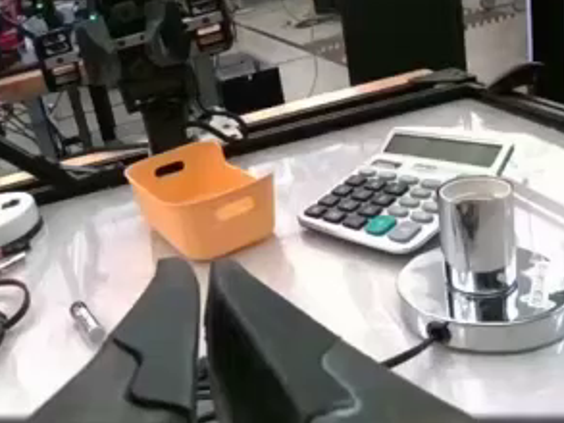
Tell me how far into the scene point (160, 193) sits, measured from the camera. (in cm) Depth: 63.6 centimetres.
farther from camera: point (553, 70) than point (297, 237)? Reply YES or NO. YES
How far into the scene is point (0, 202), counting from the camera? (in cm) That's 67.3 centimetres.
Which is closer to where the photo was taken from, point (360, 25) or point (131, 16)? Point (131, 16) sits closer.
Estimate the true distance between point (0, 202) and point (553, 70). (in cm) Straight line: 242.8 centimetres.
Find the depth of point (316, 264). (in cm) 50.7 centimetres.
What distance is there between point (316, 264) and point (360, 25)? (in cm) About 223.7 centimetres apart.
